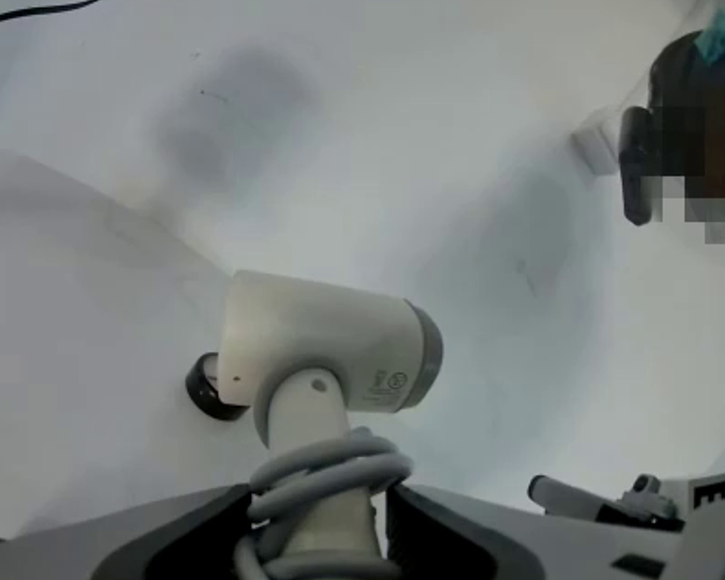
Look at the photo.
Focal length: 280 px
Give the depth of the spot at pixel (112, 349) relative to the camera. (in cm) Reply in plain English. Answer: Estimated at 13.8 cm.
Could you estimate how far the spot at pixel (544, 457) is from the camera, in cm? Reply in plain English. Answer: About 50.0 cm.
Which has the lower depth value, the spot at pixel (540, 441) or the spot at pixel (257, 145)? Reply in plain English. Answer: Pretty sure it's the spot at pixel (257, 145).
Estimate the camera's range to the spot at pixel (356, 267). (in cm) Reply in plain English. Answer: About 39.8 cm.
